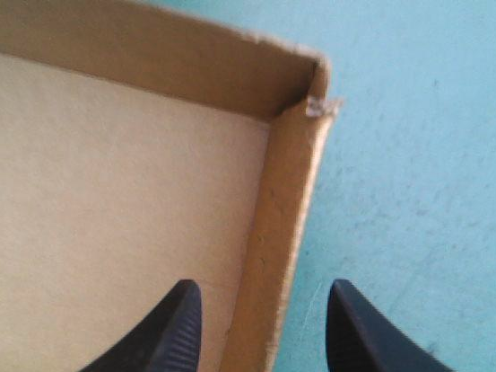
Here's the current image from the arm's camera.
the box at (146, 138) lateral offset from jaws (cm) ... 6.1 left
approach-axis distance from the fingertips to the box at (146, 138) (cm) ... 13.1
